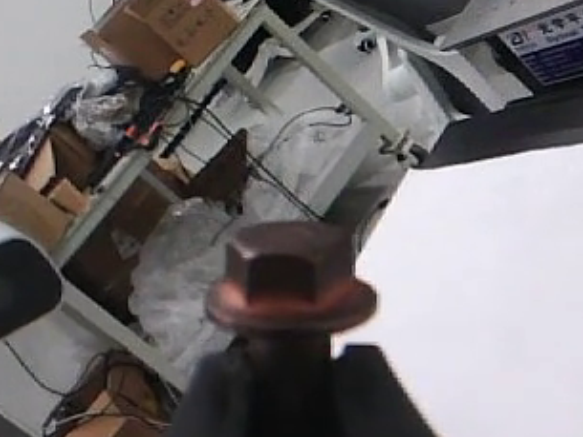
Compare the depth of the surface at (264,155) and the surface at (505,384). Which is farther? the surface at (264,155)
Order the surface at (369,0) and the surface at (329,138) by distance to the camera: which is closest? the surface at (369,0)
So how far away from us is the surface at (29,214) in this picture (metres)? roughly 2.60 m
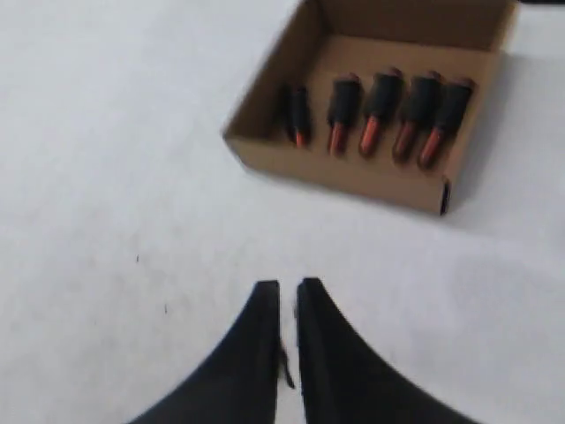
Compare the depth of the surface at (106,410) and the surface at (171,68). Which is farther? the surface at (171,68)
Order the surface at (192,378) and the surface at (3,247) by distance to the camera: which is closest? the surface at (192,378)
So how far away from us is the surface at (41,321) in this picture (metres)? roughly 0.31 m
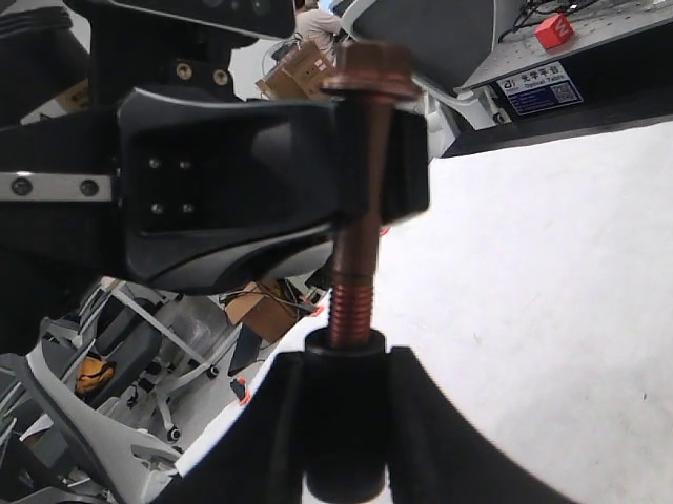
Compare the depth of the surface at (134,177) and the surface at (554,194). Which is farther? the surface at (554,194)
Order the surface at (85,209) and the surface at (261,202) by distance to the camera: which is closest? the surface at (261,202)
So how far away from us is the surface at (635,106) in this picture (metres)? roughly 0.60 m
